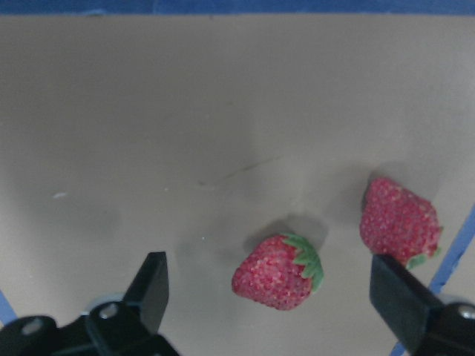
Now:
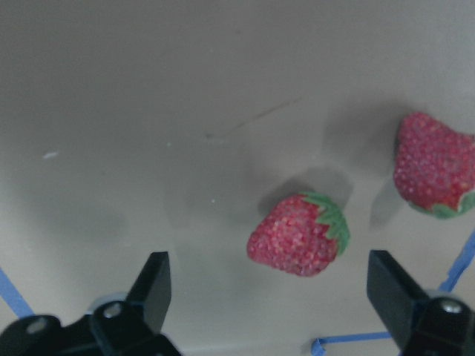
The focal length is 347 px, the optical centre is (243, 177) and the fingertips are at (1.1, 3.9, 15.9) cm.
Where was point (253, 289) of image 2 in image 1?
[236, 320]
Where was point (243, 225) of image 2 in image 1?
[229, 261]
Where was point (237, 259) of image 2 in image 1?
[224, 289]
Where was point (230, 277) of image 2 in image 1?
[216, 308]
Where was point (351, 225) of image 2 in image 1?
[326, 264]
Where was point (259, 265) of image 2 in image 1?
[242, 298]
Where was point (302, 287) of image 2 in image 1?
[281, 319]
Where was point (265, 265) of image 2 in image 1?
[247, 299]
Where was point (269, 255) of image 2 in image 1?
[251, 290]
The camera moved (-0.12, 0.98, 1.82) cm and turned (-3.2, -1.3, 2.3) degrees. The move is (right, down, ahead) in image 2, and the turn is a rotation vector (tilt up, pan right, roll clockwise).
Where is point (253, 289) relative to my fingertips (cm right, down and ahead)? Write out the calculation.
Same point in image 1: (236, 320)
Lens distortion: small
Without the rotation = (236, 320) rotated by (3.2, 1.3, -2.3) degrees = (249, 298)
Parallax in y = 298 - 289 = 9 px, too small to triangulate
Depth ≈ 18.6 cm
Right of the camera = (x - centre x) × depth / focal length = (253 - 243) × 18.6 / 347 = 0.5 cm
Down from the camera = (y - centre y) × depth / focal length = (289 - 177) × 18.6 / 347 = 6.0 cm
From the fingertips = (right, down, depth) - fingertips = (0.5, 6.0, 18.6) - (1.1, 3.9, 15.9) = (-0.6, 2.1, 2.7) cm
Between the fingers? no
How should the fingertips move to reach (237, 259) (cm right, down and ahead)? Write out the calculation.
Same point in image 1: (224, 289)
Lens distortion: small
Without the rotation = (224, 289) rotated by (3.2, 1.3, -2.3) degrees = (236, 268)
Parallax in y = 268 - 259 = 9 px, too small to triangulate
Depth ≈ 16.9 cm
Right of the camera = (x - centre x) × depth / focal length = (237 - 243) × 16.9 / 347 = -0.3 cm
Down from the camera = (y - centre y) × depth / focal length = (259 - 177) × 16.9 / 347 = 4.0 cm
From the fingertips = (right, down, depth) - fingertips = (-0.3, 4.0, 16.9) - (1.1, 3.9, 15.9) = (-1.4, 0.1, 1.0) cm
Between the fingers? maybe
